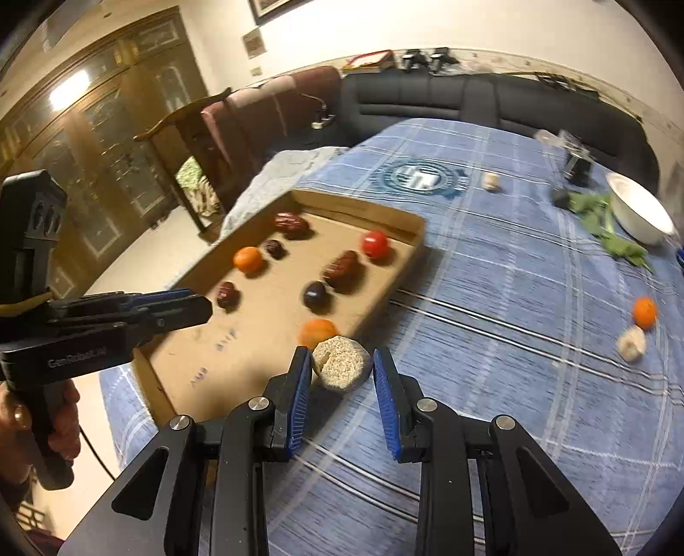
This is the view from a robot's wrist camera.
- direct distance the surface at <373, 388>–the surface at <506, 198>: 30.4cm
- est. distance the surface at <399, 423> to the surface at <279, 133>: 161.0cm
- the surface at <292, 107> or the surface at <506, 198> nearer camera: the surface at <506, 198>
